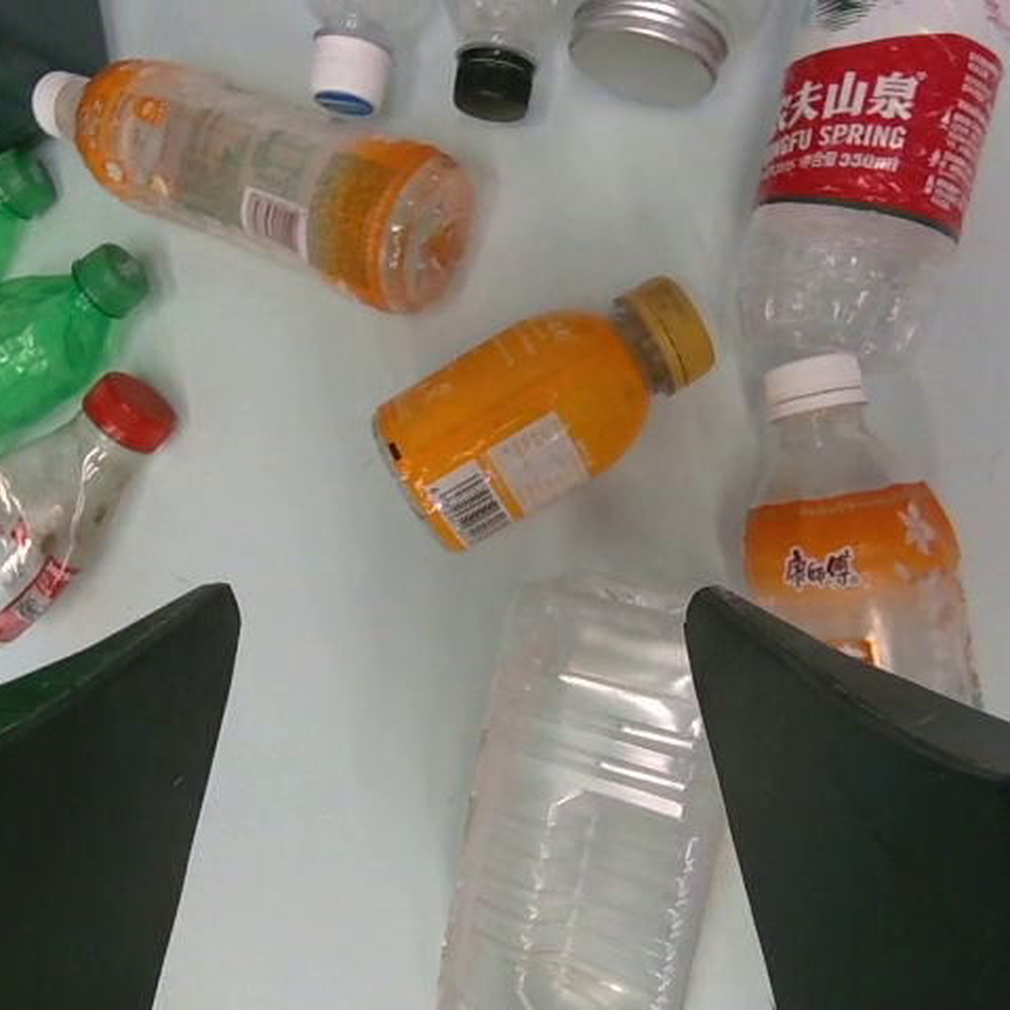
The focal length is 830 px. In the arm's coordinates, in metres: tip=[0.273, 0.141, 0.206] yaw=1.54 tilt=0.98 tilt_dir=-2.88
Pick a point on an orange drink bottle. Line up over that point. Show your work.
Orange drink bottle: pixel (851, 552)
Going straight down, the gripper lands at: (661, 567)
Gap right in the picture ≈ 0.067 m
Gap up in the picture ≈ 0.007 m
Picture right, in the arm's axes = (cos(yaw), sin(yaw)) = (cos(1.54), sin(1.54)) = (0.031, 1.000)
Picture up, in the arm's axes = (-sin(yaw), cos(yaw)) = (-1.000, 0.031)
Move = gap right × picture right + gap up × picture up = 0.067 × (0.031, 1.000) + 0.007 × (-1.000, 0.031) = (-0.005, 0.067) m
New position = tip + move = (0.273, 0.141) + (-0.005, 0.067) = (0.268, 0.208) m
Length of the move = √((-0.005)² + 0.067²) = 0.067 m
Lined up before moving (within 0.02 m)? 0.067 ≥ 0.02, so no
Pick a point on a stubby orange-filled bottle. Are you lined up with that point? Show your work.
Stubby orange-filled bottle: pixel (537, 409)
Going straight down, the gripper lands at: (661, 567)
Gap right in the picture ≈ -0.027 m
Gap up in the picture ≈ 0.054 m
Picture right, in the arm's axes = (cos(yaw), sin(yaw)) = (cos(1.54), sin(1.54)) = (0.031, 1.000)
Picture up, in the arm's axes = (-sin(yaw), cos(yaw)) = (-1.000, 0.031)
Move = gap right × picture right + gap up × picture up = -0.027 × (0.031, 1.000) + 0.054 × (-1.000, 0.031) = (-0.055, -0.025) m
New position = tip + move = (0.273, 0.141) + (-0.055, -0.025) = (0.218, 0.116) m
Length of the move = √((-0.055)² + (-0.025)²) = 0.060 m
Lined up (within 0.02 m)? 0.060 ≥ 0.02, so no
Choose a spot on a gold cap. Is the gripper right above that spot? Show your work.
Gold cap: pixel (659, 304)
Going straight down, the gripper lands at: (661, 567)
Gap right in the picture ≈ 0.009 m
Gap up in the picture ≈ 0.091 m
Picture right, in the arm's axes = (cos(yaw), sin(yaw)) = (cos(1.54), sin(1.54)) = (0.031, 1.000)
Picture up, in the arm's axes = (-sin(yaw), cos(yaw)) = (-1.000, 0.031)
Move = gap right × picture right + gap up × picture up = 0.009 × (0.031, 1.000) + 0.091 × (-1.000, 0.031) = (-0.091, 0.012) m
New position = tip + move = (0.273, 0.141) + (-0.091, 0.012) = (0.182, 0.153) m
Length of the move = √((-0.091)² + 0.012²) = 0.092 m
Lined up (within 0.02 m)? 0.092 ≥ 0.02, so no
